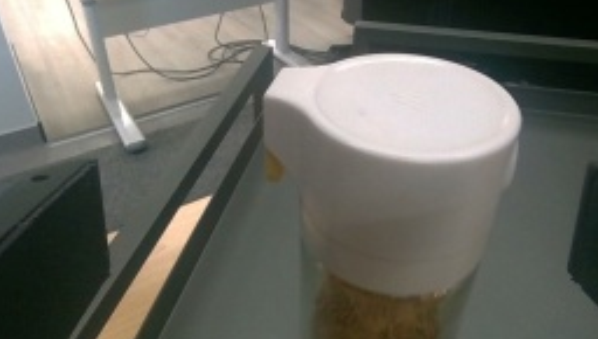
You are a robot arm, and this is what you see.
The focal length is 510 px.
From the camera's viewpoint, is the spot at (416, 19) closer in than the spot at (356, 139)?
[a] Yes
[b] No
[b] No
From the camera's viewpoint, is the spot at (398, 178) closer in than the spot at (15, 162)?
[a] Yes
[b] No
[a] Yes
From the camera's viewpoint, is the spot at (136, 68) closer in than the spot at (328, 192)?
[a] No
[b] Yes
[a] No
